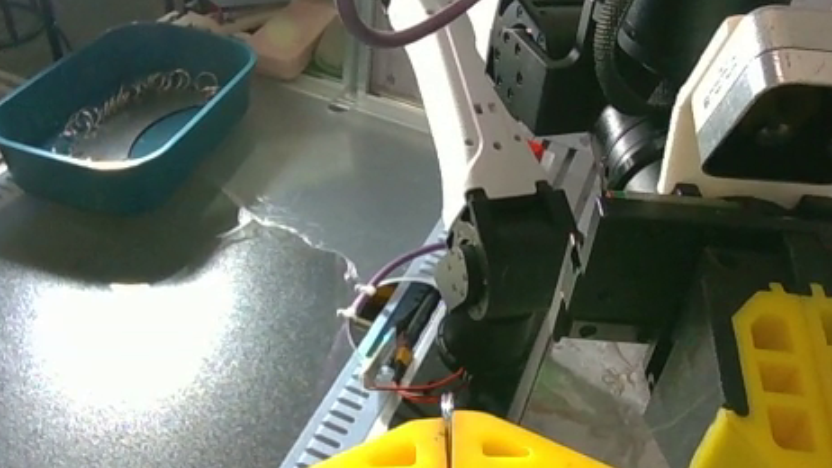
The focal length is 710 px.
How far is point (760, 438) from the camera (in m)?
0.160
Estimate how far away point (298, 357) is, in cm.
50.8
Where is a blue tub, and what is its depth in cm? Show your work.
Pixel: (27, 119)
Edge pixels: (21, 188), (246, 47)
Size in pixels = √((246 − 21)² + (188 − 47)²) = 266 px
Physical size ≈ 25.0 cm
Distance from the camera = focal length × physical size ÷ size in pixels = 710 × 25.0 ÷ 266 = 66.7 cm
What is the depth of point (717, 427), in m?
0.165
